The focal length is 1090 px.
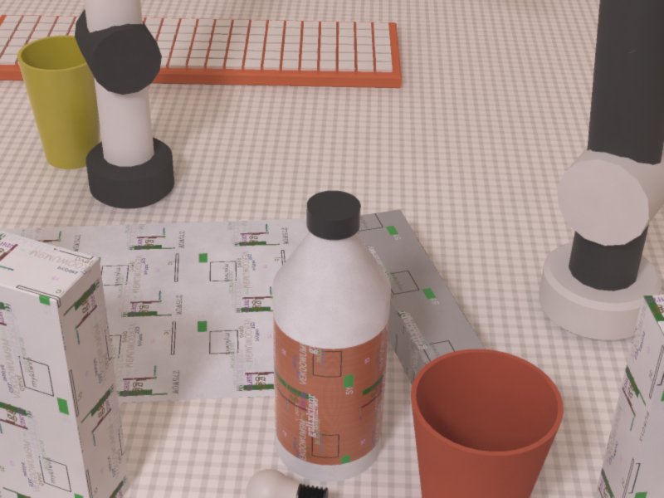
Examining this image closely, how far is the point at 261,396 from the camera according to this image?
29.29 inches

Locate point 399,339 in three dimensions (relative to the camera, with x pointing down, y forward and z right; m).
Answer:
(0.064, 0.766, 0.047)

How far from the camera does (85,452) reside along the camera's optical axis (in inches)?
24.03

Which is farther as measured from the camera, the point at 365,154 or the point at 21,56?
the point at 365,154

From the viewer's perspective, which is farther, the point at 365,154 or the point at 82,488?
the point at 365,154

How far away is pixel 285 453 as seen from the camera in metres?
0.69

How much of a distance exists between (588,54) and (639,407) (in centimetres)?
67.7

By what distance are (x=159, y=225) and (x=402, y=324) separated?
0.834ft

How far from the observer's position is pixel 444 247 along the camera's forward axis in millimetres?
887

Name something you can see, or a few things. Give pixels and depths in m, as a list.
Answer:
- keyboard [242,51]: 1.133 m
- bottle [330,345]: 0.617 m
- cup [61,99]: 0.922 m

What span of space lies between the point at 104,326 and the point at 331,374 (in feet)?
0.43

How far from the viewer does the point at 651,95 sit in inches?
27.55

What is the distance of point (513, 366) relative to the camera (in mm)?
647

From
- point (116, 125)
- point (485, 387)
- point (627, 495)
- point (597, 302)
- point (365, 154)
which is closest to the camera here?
point (627, 495)

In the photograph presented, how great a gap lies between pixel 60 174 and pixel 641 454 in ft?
1.91

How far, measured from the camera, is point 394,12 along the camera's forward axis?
49.44 inches

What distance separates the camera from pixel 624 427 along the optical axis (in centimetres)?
60.0

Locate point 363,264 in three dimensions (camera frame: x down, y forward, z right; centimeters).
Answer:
(0.9, 61.2, 1.7)
